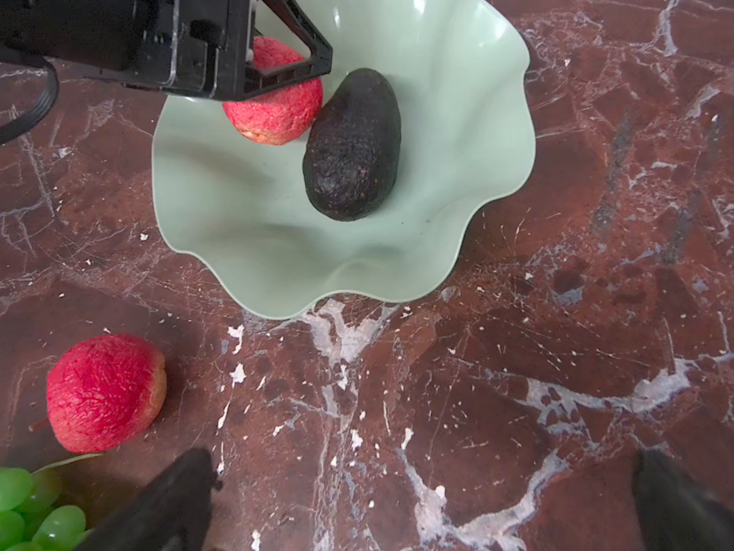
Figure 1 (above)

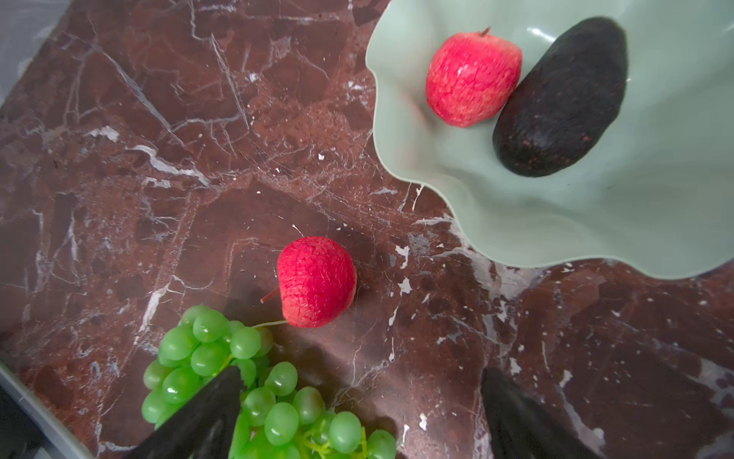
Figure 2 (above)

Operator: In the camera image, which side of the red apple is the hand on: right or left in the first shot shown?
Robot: Right.
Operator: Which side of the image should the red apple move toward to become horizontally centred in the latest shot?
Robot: Left.
